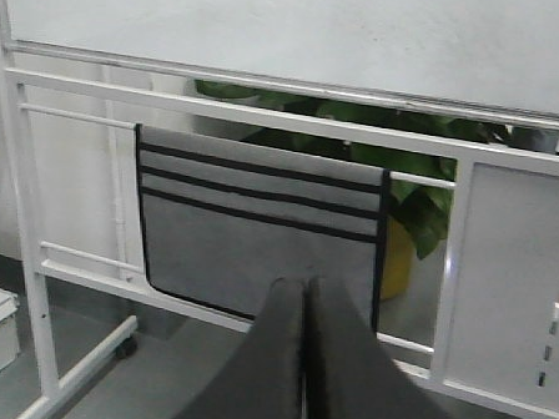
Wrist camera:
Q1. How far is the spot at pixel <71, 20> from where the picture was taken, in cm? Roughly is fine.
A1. 92cm

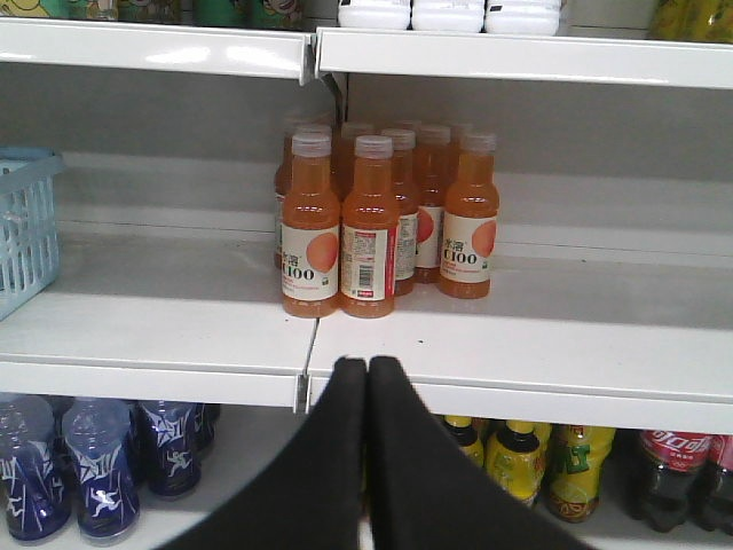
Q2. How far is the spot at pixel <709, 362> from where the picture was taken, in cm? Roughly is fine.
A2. 58cm

